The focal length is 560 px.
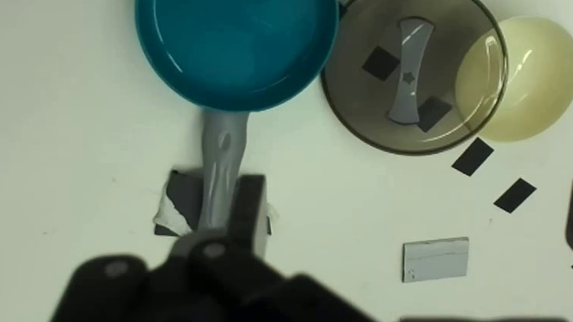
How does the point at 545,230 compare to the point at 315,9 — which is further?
the point at 545,230

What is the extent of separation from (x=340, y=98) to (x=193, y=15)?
10.6 centimetres

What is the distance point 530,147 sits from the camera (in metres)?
0.403

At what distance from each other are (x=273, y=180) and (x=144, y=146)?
89 millimetres

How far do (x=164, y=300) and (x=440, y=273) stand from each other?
36.5 centimetres

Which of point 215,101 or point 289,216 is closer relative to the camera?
point 215,101

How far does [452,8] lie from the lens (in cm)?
33.8

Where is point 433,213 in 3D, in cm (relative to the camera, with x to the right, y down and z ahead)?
(10.9, 3.9, 41.8)

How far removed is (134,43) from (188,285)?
25.4 cm

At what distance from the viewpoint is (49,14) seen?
325 mm

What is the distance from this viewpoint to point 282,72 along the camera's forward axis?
0.348 meters

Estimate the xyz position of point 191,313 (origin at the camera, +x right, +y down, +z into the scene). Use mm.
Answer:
(-19, 31, 116)

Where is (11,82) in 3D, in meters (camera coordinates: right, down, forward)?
(-0.165, -0.047, 0.340)

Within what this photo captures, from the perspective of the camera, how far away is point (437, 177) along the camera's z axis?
15.95 inches

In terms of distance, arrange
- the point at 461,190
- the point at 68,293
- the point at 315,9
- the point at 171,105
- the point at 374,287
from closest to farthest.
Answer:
1. the point at 68,293
2. the point at 315,9
3. the point at 171,105
4. the point at 461,190
5. the point at 374,287

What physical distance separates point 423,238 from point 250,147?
0.153 m

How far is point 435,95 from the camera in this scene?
0.358 metres

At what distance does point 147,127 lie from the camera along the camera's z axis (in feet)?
1.190

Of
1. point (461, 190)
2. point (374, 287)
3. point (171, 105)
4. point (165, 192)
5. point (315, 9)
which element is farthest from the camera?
point (374, 287)

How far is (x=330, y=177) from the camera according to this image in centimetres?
39.4

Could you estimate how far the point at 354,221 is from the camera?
41.3 cm

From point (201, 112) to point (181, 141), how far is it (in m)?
0.024

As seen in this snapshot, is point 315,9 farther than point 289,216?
No
